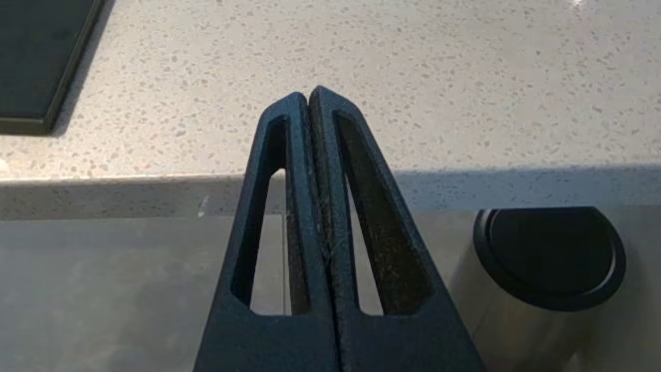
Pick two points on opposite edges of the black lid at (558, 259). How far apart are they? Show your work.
Actual span ≈ 18.3 cm
Opposite edges: (479, 259), (624, 259)
Apparent span = 624 − 479 = 145 px
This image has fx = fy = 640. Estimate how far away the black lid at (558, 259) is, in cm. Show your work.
Distance from the camera = focal length × actual span ÷ apparent span = 640 × 18.3 ÷ 145 = 80.8 cm
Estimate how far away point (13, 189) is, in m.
0.325
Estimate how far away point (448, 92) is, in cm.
35.0
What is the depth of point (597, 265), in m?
0.793
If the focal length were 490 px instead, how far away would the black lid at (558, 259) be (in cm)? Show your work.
Distance from the camera = focal length × actual span ÷ apparent span = 490 × 18.3 ÷ 145 = 61.8 cm
